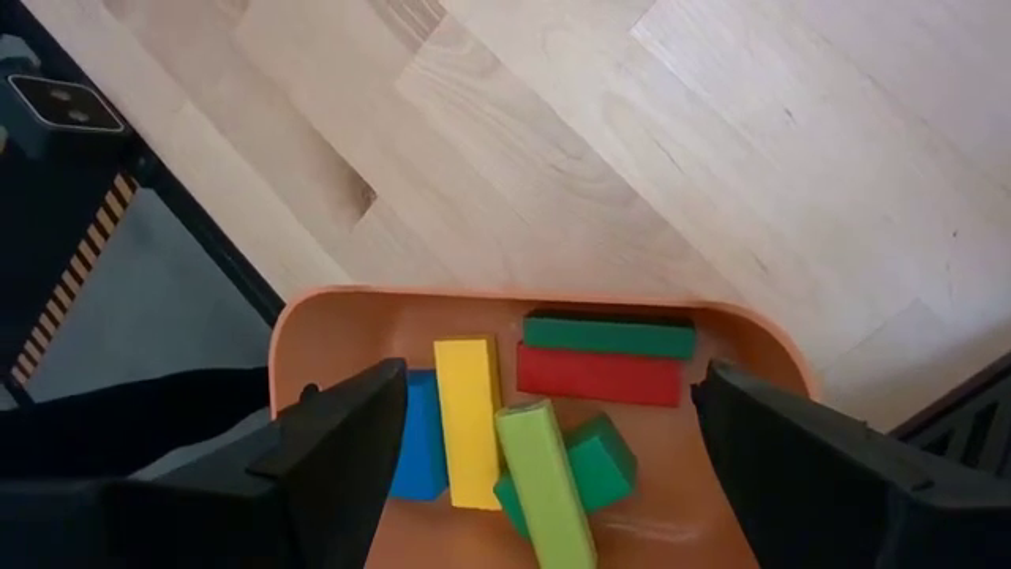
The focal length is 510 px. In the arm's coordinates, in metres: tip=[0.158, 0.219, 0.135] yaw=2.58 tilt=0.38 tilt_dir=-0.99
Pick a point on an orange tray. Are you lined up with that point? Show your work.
Orange tray: at (474, 308)
Where the gripper would land: (636, 270)
Error right in the image ≈ -0.080 m
Error up in the image ≈ -0.025 m
Image right, in the arm's axes = (cos(yaw), sin(yaw)) = (cos(2.58), sin(2.58)) = (-0.846, 0.533)
Image up, in the arm's axes = (-sin(yaw), cos(yaw)) = (-0.533, -0.846)
Move = error right · image right + error up · image up = -0.080 · (-0.846, 0.533) + (-0.025) · (-0.533, -0.846) = (0.081, -0.021) m
Goal = tip + move = (0.158, 0.219) + (0.081, -0.021) = (0.239, 0.198) m
Length of the move = √(0.081² + (-0.021)²) = 0.084 m
Lined up (within 0.02 m)? 0.084 ≥ 0.02, so no
